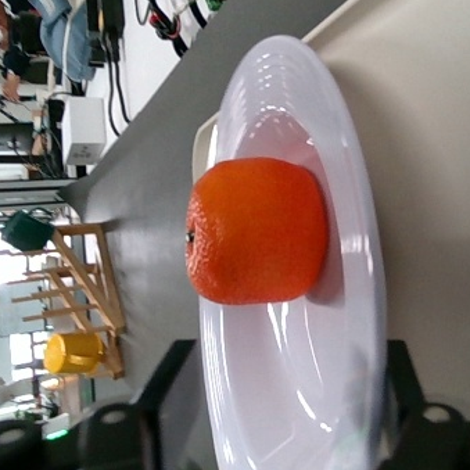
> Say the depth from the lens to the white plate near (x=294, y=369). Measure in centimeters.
27.4
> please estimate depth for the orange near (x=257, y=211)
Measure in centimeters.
21.7
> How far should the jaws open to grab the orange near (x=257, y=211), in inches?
2.3
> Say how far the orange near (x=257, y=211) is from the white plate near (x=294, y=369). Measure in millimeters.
102
